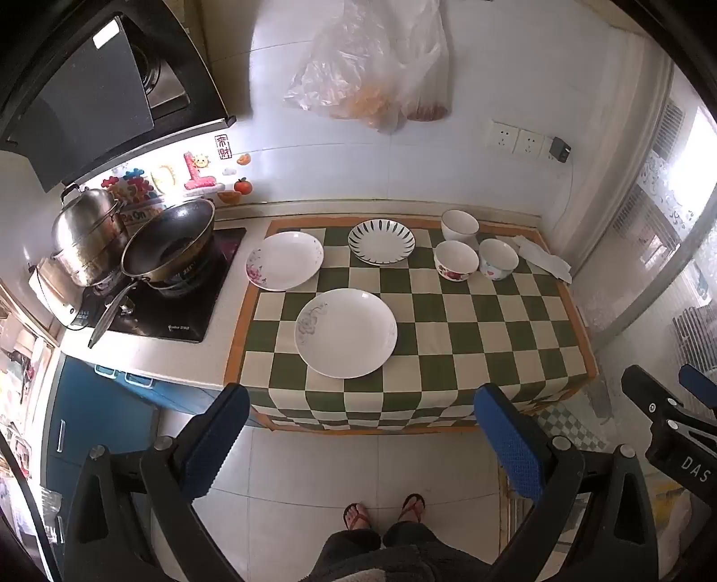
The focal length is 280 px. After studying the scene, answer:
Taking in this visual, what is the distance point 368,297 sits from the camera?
622mm

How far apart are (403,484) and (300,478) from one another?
467mm

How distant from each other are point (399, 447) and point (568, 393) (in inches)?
31.52

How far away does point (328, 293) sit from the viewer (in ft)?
2.057

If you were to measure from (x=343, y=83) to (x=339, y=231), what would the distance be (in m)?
0.444

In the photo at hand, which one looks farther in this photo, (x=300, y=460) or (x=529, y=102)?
(x=300, y=460)

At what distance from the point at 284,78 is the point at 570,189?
0.907m

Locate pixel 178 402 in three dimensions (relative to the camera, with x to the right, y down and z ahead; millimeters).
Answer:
(-676, 357, 799)

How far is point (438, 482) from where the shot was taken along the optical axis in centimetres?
105.0

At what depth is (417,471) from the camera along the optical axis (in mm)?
1087

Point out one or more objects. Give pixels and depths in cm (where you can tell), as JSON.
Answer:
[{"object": "pink-flowered plate", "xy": [285, 259], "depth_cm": 73.0}, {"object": "black-striped plate", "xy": [380, 241], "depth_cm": 77.2}, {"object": "wok", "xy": [170, 243], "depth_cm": 68.9}, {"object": "steel pot", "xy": [88, 237]}, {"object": "blue-patterned bowl", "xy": [497, 259], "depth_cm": 70.2}, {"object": "red-flowered bowl", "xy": [455, 259], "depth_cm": 69.8}]

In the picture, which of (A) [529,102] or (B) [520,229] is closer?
(A) [529,102]

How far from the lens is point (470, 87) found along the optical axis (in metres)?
0.493

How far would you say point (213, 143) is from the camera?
0.622 m

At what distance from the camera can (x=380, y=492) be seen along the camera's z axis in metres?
1.033

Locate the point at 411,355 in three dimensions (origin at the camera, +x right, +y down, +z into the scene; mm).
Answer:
(101, 108, 571)

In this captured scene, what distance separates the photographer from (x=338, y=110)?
472 mm
